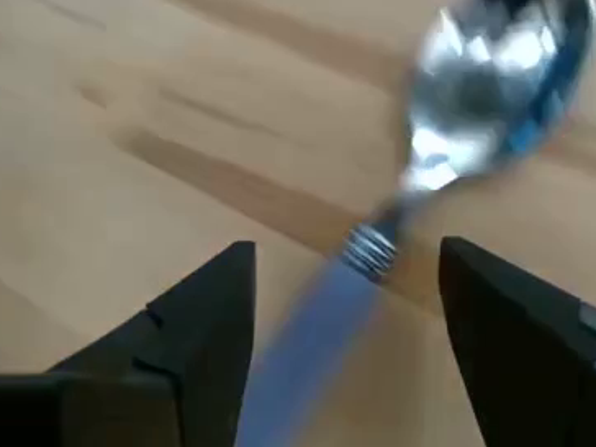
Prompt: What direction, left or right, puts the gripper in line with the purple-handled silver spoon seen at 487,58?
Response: right

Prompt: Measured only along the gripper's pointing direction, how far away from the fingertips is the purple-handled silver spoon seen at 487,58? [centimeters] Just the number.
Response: 2.8

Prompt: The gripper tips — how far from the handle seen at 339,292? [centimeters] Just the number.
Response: 1.4

